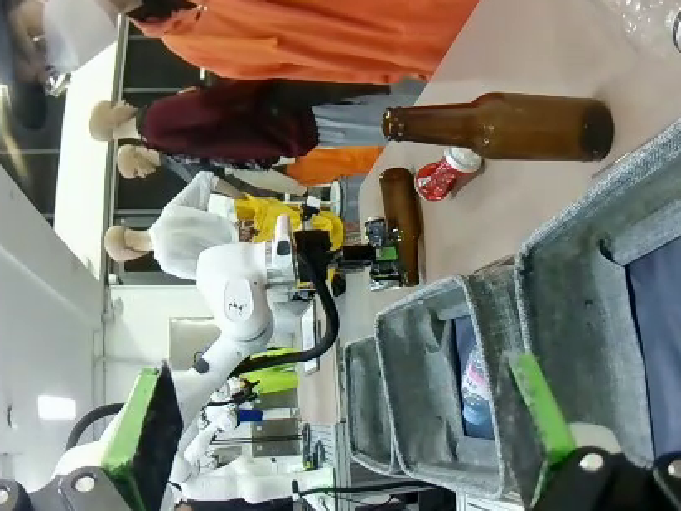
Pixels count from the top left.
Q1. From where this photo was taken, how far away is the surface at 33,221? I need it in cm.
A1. 389.7 cm.

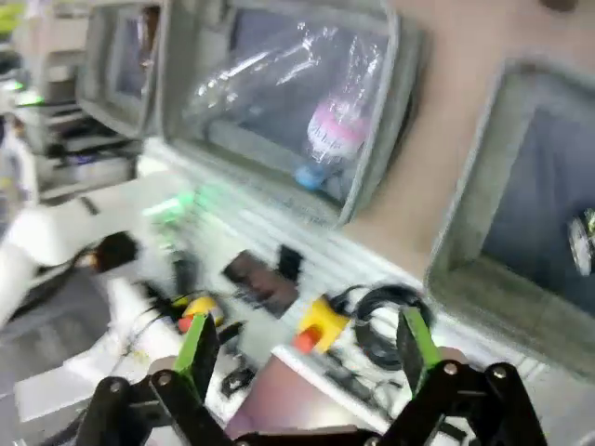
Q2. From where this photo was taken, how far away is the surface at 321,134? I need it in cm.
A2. 31.5 cm.

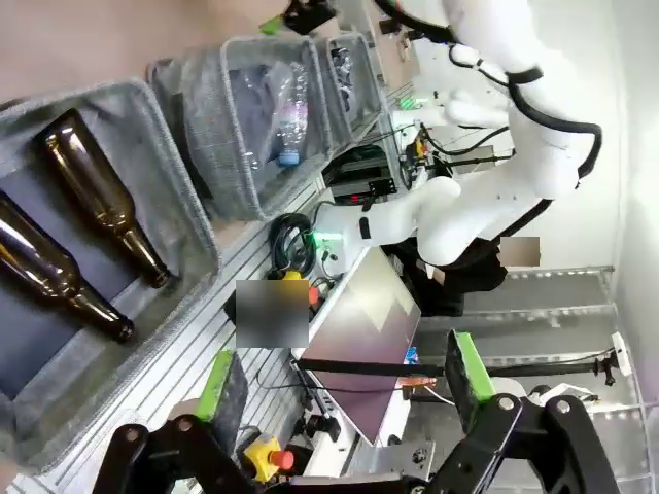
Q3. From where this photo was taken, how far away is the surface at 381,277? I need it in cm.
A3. 126.6 cm.

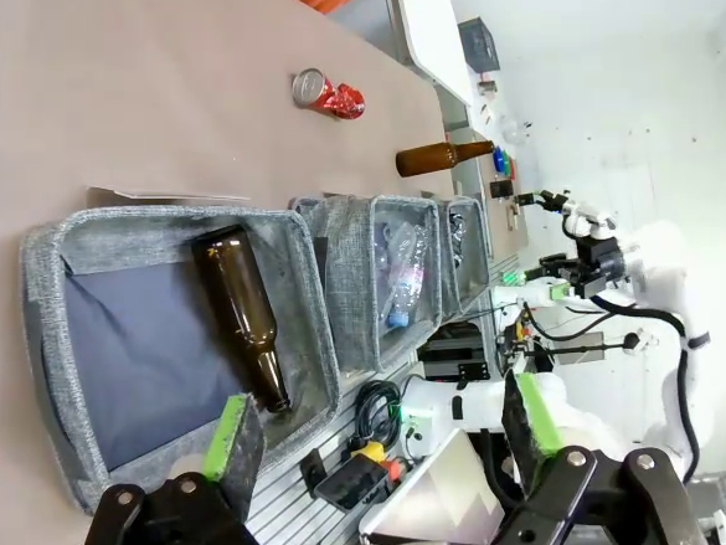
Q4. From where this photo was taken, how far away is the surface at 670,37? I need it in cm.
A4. 246.8 cm.

